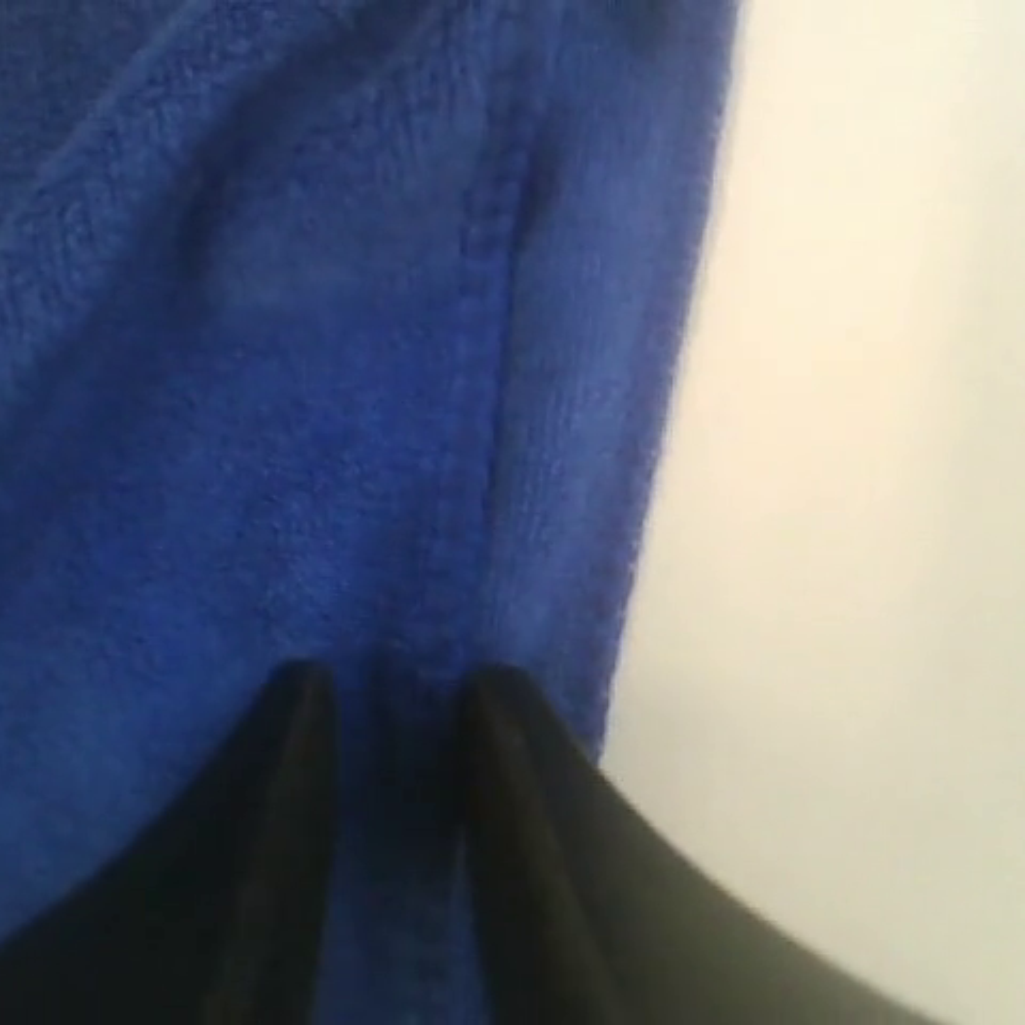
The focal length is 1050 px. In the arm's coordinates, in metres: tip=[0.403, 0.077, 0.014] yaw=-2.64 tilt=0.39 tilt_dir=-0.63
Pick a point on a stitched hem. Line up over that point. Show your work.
Stitched hem: at (487, 428)
Going straight down, the gripper lands at: (397, 741)
Gap right in the image ≈ 0.010 m
Gap up in the image ≈ 0.037 m
Image right, in the arm's axes = (cos(yaw), sin(yaw)) = (cos(-2.64), sin(-2.64)) = (-0.877, -0.481)
Image up, in the arm's axes = (-sin(yaw), cos(yaw)) = (0.481, -0.877)
Move = gap right × image right + gap up × image up = 0.010 × (-0.877, -0.481) + 0.037 × (0.481, -0.877) = (0.009, -0.037) m
Target = tip + move = (0.403, 0.077) + (0.009, -0.037) = (0.412, 0.040) m
Length of the move = √(0.009² + (-0.037)²) = 0.038 m
Already lined up (within 0.02 m)? 0.038 ≥ 0.02, so no
